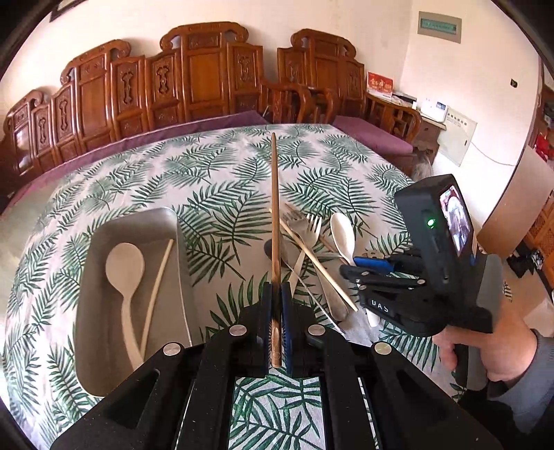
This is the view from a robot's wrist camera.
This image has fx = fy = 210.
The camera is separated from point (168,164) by 16 inches.
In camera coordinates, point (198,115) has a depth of 40 inches.
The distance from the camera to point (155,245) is 10 inches.
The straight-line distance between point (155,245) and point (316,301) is 8 inches.
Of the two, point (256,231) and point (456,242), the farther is point (256,231).
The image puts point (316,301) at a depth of 9 inches.
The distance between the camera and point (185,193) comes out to 13 inches.
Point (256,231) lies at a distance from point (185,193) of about 6 inches.
